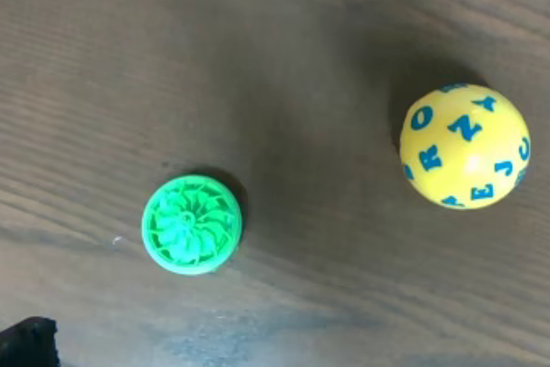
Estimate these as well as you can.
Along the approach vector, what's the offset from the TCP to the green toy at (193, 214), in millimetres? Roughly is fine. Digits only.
163
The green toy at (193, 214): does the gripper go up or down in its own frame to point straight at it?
down
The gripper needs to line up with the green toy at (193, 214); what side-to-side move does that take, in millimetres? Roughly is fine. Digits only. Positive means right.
-57
